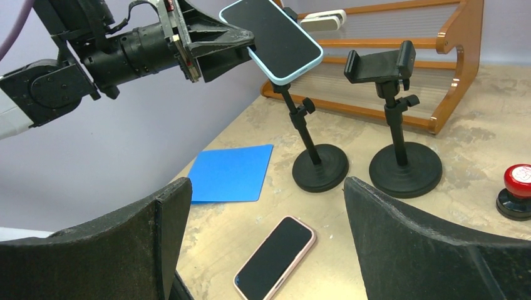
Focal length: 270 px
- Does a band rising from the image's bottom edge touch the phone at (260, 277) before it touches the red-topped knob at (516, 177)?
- yes
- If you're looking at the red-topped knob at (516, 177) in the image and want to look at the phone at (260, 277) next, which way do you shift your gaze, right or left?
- left
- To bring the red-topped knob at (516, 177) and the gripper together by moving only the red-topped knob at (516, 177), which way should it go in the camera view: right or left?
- left
